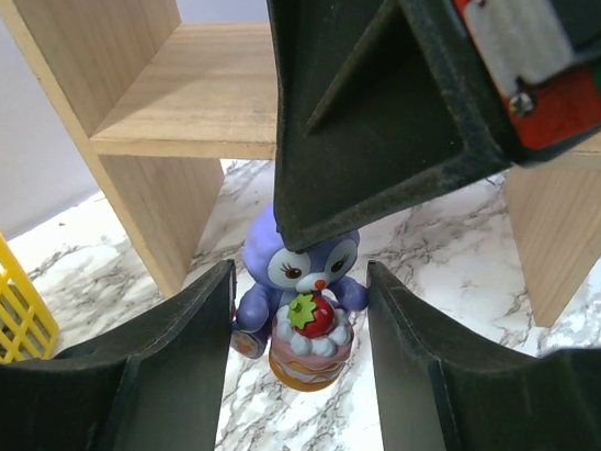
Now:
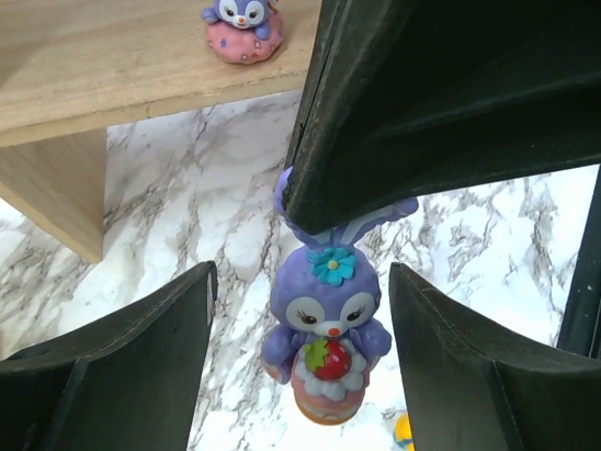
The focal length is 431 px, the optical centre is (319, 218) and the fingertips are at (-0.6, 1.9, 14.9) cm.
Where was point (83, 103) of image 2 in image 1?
[214, 131]
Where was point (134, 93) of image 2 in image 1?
[264, 133]
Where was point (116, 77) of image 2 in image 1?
[252, 115]
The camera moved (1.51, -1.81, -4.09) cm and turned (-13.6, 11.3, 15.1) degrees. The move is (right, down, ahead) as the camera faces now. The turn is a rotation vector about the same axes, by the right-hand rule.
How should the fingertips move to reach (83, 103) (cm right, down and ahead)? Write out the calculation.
Match in image 1: (214, 131)
Lens distortion: small
Without the rotation = (214, 131) rotated by (13.6, -11.3, -15.1) degrees = (69, 55)
Disparity in y = 55 − 103 = -48 px
Pixels from centre = 55 − 218 = -163 px
Depth = (focal length × move down − pixels from centre × move ahead) ÷ disparity = (431 × (-1.81) − (-163) × (-4.09)) ÷ (-48) = (-780.11 − 666.67) ÷ (-48) = -1446.78 ÷ (-48) = 30.1 cm
Right of the camera ≈ -16.6 cm
Down from the camera ≈ -8.1 cm
From the fingertips = (right, down, depth) − fingertips = (-16.6, -8.1, 30.1) − (-0.6, 1.9, 14.9) = (-16.0, -10.0, 15.2) cm
If I closed now, would that point be between the fingertips? no
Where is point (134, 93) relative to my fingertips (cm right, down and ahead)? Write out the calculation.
Match in image 1: (264, 133)
Lens distortion: small
Without the rotation = (264, 133) rotated by (13.6, -11.3, -15.1) degrees = (129, 45)
Disparity in y = 45 − 93 = -48 px
Pixels from centre = 45 − 218 = -173 px
Depth = (focal length × move down − pixels from centre × move ahead) ÷ disparity = (431 × (-1.81) − (-173) × (-4.09)) ÷ (-48) = (-780.11 − 707.57) ÷ (-48) = -1487.68 ÷ (-48) = 31.0 cm
Right of the camera ≈ -13.5 cm
Down from the camera ≈ -9.0 cm
From the fingertips = (right, down, depth) − fingertips = (-13.5, -9.0, 31.0) − (-0.6, 1.9, 14.9) = (-12.9, -10.9, 16.1) cm
If I closed now, would that point be between the fingertips? no
